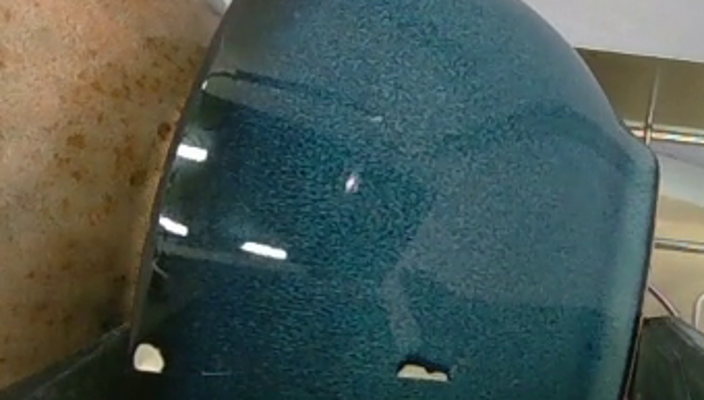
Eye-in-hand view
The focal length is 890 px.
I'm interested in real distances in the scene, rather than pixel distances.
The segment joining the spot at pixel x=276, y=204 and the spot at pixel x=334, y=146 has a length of 0.01 meters.
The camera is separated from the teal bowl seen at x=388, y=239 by 0.12 meters.
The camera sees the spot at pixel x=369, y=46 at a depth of 0.12 meters.
